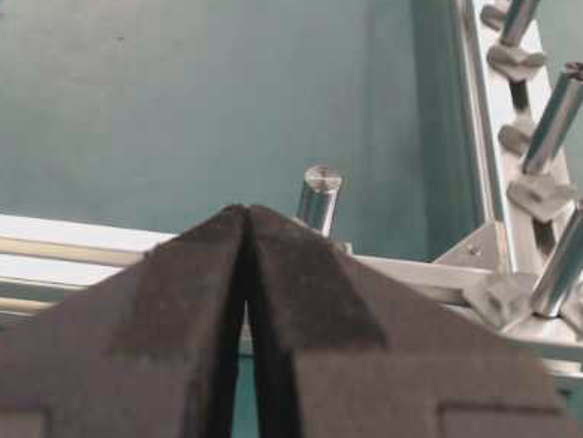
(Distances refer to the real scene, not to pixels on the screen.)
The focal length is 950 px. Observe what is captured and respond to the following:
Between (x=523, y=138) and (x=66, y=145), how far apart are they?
198 millimetres

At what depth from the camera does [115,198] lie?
0.402 meters

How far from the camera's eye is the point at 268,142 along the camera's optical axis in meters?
0.437

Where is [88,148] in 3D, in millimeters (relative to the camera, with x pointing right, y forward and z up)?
(-90, 419, 31)

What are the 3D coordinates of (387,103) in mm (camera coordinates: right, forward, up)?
(47, 466, 56)

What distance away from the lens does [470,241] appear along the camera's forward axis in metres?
0.380

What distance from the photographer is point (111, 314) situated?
0.092 m

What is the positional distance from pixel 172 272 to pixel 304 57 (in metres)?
0.386

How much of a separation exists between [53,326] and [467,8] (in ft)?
1.441

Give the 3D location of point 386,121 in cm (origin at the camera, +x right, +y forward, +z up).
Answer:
(4.5, 45.8, 4.6)

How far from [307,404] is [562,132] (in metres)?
0.332

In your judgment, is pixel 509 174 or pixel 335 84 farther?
pixel 335 84

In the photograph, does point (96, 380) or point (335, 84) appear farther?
point (335, 84)

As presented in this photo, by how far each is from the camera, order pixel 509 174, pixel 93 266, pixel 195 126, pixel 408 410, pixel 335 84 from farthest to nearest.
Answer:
pixel 335 84 > pixel 195 126 > pixel 509 174 > pixel 93 266 > pixel 408 410

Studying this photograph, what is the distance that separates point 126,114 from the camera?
437 millimetres

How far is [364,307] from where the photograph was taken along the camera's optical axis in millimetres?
95

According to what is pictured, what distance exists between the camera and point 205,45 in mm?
478

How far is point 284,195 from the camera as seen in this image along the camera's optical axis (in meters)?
0.417

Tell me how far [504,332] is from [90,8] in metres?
0.271

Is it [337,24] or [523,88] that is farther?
[337,24]

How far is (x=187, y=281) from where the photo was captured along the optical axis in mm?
103

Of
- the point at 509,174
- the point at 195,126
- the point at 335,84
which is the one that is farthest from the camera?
the point at 335,84
